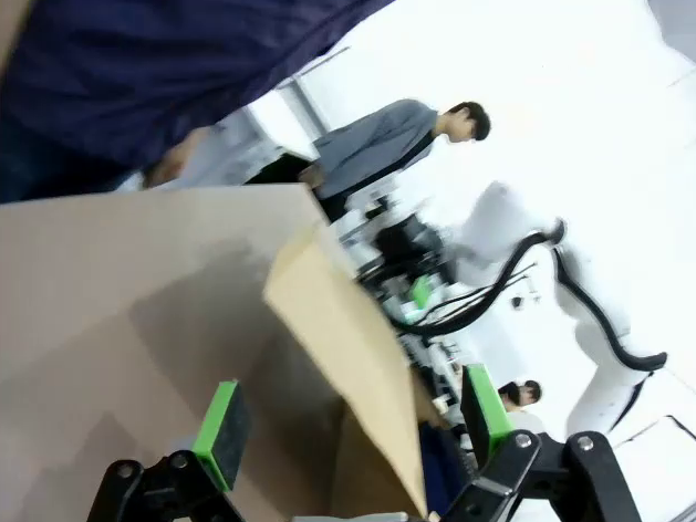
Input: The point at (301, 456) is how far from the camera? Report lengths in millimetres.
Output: roughly 292 millimetres
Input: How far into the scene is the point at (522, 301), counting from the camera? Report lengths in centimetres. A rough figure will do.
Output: roughly 276 centimetres
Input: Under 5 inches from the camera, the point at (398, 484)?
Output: no
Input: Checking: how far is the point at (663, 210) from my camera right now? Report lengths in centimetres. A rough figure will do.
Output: roughly 274 centimetres
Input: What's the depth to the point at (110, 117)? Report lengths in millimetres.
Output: roughly 241 millimetres
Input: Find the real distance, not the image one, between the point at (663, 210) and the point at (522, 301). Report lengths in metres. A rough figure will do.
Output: roughly 1.66 metres
